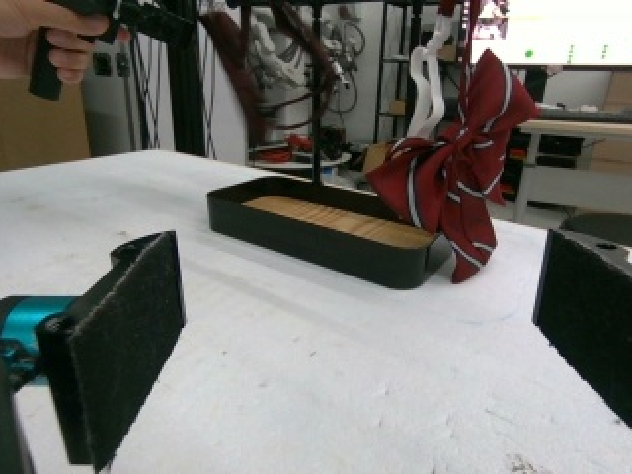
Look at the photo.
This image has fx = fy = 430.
estimated depth of point 437,111 = 27.4 centimetres
nearer to lens (point 338,113 / point 34,56) = point 34,56
depth reading for point 392,40 = 308.5 centimetres
farthest of point 502,409 and point 561,257 = point 502,409
depth to point 569,315 = 8.8 centimetres
dist point 338,113 to point 392,40 = 64.6 centimetres
